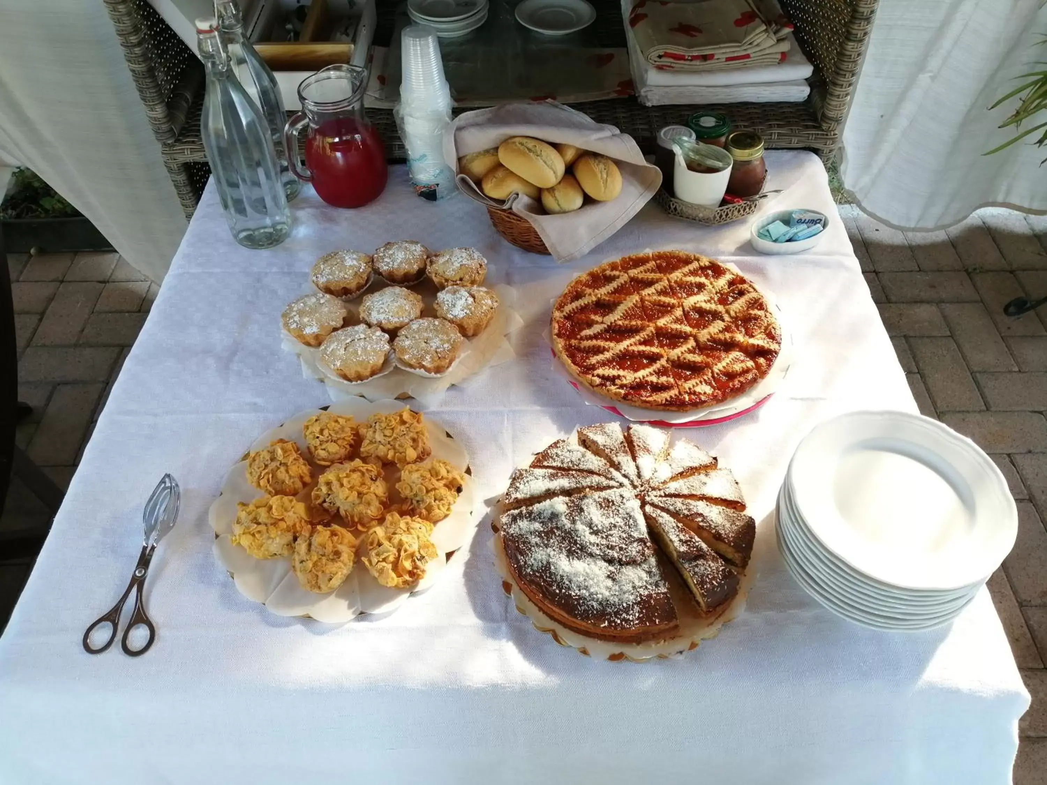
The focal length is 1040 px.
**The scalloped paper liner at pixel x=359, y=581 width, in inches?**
10.8

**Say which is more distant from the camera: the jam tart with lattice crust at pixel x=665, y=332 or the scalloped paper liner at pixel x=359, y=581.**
jam tart with lattice crust

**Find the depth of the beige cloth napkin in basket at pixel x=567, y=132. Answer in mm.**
1423

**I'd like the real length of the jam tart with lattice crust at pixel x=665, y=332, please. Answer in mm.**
290

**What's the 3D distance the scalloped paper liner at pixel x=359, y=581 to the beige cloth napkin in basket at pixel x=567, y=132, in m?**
0.688

